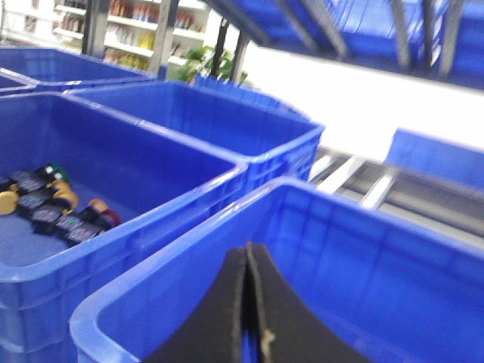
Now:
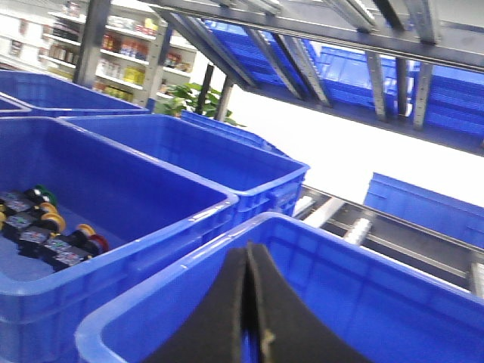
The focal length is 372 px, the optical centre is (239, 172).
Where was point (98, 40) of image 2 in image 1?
[104, 6]
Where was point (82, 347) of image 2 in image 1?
[77, 334]
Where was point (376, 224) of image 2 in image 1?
[398, 183]
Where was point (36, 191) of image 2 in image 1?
[47, 169]
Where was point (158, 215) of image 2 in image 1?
[168, 186]
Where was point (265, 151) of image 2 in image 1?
[278, 114]
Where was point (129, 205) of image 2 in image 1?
[140, 178]
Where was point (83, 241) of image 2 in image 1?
[95, 217]
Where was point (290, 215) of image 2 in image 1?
[306, 178]
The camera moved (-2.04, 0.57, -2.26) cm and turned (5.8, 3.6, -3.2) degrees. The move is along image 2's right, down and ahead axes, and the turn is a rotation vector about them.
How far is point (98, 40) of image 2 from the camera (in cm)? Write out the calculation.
In image 1: (104, 6)
Lens distortion: small
Corrected for the turn = (104, 6) rotated by (-5.8, -3.6, 3.2) degrees = (91, 38)
Shift in x = 91 - 98 = -7 px, too small to triangulate
Estimated depth ≈ 129.9 cm
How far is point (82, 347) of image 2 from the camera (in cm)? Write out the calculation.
In image 1: (77, 334)
Lens distortion: small
Corrected for the turn = (77, 334) rotated by (-5.8, -3.6, 3.2) degrees = (28, 376)
Shift in x = 28 - 82 = -54 px
Pixels from centre = 28 - 239 = -211 px
Depth = (focal length × move right - pixels from centre × move ahead) / shift = (372 × (-2.04) - (-211) × (-2.26)) / (-54) = (-758.88 - 476.86) / (-54) = -1235.74 / (-54) = 22.9 cm
